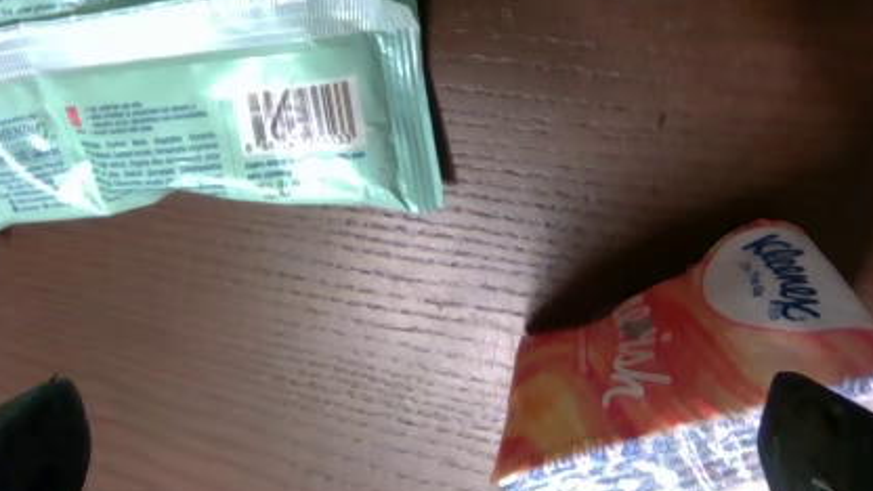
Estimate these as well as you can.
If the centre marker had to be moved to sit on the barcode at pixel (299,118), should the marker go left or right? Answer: left
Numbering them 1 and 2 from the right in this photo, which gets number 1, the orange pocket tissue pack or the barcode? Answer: the orange pocket tissue pack
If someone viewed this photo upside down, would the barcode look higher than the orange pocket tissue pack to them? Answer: no
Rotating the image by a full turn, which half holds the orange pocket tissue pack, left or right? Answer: right
